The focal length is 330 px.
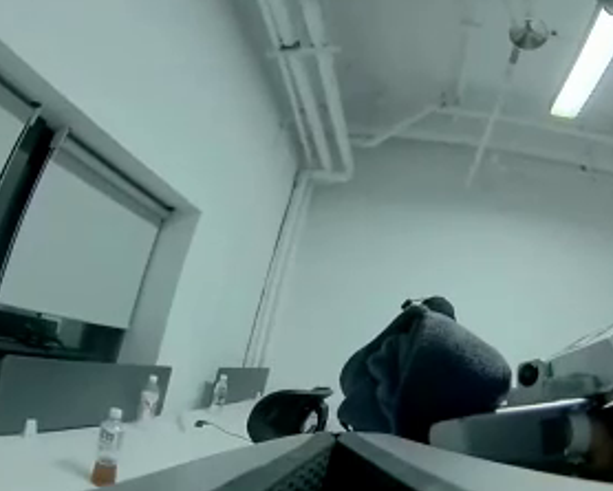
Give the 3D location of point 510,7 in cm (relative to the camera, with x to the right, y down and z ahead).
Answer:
(126.5, -156.6, 169.8)

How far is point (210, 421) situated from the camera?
4.706 feet

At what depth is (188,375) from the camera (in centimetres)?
162.0

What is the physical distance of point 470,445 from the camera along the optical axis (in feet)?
0.443

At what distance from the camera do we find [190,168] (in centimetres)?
148.8

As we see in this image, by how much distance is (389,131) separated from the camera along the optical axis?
259.0cm

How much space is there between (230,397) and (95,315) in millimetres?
941

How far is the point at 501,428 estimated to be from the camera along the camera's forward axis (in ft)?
0.441

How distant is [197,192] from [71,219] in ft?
1.907

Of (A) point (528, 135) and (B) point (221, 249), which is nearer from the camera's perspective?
(B) point (221, 249)

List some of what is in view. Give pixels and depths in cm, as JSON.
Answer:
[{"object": "cloth", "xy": [424, 368], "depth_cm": 15.5}]

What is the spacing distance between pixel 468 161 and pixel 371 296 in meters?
1.509

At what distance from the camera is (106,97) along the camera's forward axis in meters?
1.001

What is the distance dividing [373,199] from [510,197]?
1.193 metres

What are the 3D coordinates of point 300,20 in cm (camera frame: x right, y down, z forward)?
(-4.4, -120.7, 163.3)

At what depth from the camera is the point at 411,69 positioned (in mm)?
2456

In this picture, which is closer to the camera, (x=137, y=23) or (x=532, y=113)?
(x=137, y=23)
